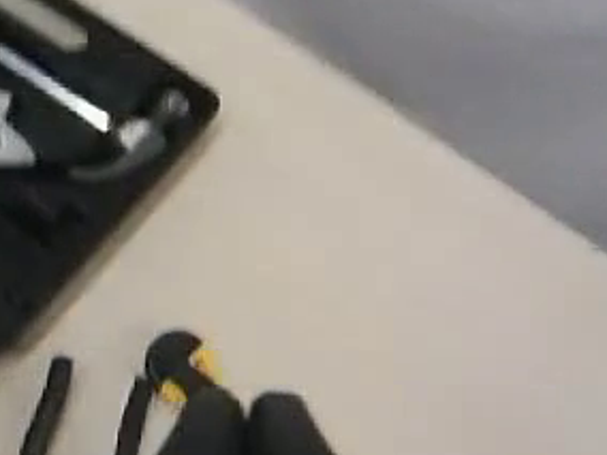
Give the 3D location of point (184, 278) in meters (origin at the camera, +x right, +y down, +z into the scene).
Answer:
(-0.065, 0.028, 0.575)

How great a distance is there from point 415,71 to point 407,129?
344 millimetres

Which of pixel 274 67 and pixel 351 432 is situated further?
pixel 274 67

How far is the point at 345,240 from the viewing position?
625mm

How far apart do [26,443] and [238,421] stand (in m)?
0.407

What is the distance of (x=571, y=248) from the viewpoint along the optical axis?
26.77 inches

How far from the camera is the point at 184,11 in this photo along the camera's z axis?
676mm

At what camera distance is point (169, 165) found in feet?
1.924

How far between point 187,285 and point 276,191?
89 mm

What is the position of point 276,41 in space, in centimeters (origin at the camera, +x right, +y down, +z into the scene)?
(-1.8, -12.2, 68.9)

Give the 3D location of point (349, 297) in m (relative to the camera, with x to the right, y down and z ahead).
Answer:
(0.026, 0.040, 0.606)

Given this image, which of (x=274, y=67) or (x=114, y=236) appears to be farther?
(x=274, y=67)

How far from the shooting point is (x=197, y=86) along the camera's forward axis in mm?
610

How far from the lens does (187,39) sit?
665 mm

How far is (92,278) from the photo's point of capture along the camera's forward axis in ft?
1.824

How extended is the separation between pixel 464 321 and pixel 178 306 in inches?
6.77

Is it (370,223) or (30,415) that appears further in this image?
(370,223)

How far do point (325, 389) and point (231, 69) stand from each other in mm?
217

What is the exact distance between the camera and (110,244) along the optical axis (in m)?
0.569

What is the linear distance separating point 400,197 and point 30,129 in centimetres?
23.2

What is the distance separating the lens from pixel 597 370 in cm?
63.9
